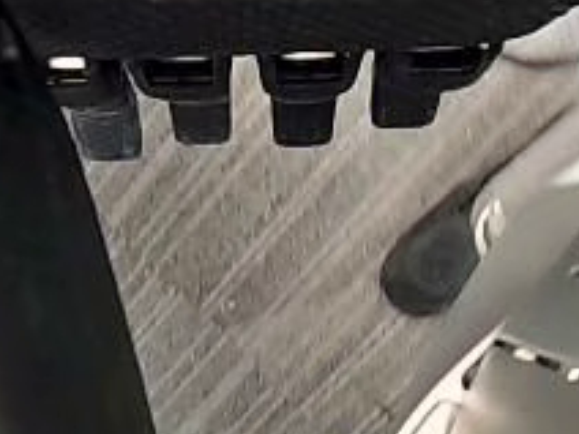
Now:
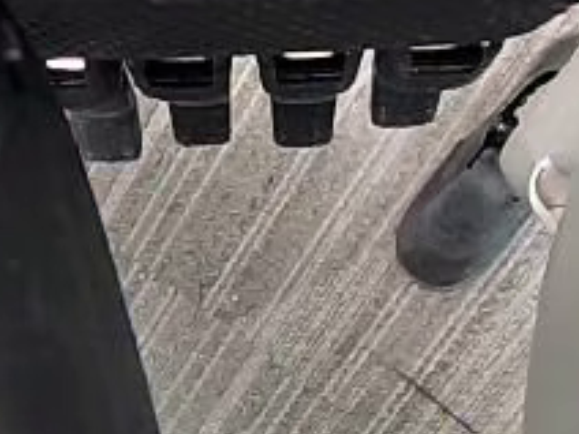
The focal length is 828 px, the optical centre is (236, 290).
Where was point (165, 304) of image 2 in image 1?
[164, 303]
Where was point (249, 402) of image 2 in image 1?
[231, 406]
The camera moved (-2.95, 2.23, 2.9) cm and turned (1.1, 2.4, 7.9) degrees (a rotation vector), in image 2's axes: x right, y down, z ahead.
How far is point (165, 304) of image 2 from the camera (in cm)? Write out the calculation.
Same point in image 1: (164, 303)
Lens distortion: small
Corrected for the turn = (164, 303) rotated by (-1.1, -2.4, -7.9) degrees = (133, 331)
Parallax in x = 133 - 165 = -32 px
Pixels from centre = 133 - 236 = -103 px
Depth = (focal length · move right - pixels from centre · move ahead) / parallax = (828 · (-2.95) - (-103) · 2.9) / (-32) = (-2442.6 - (-298.7)) / (-32) = -2143.9 / (-32) = 67.0 cm
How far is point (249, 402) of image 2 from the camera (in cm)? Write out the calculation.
Same point in image 1: (231, 406)
Lens distortion: small
Corrected for the turn = (231, 406) rotated by (-1.1, -2.4, -7.9) degrees = (213, 424)
Parallax in x = 213 - 249 = -36 px
Pixels from centre = 213 - 236 = -23 px
Depth = (focal length · move right - pixels from centre · move ahead) / parallax = (828 · (-2.95) - (-23) · 2.9) / (-36) = (-2442.6 - (-66.7)) / (-36) = -2375.9 / (-36) = 66.0 cm
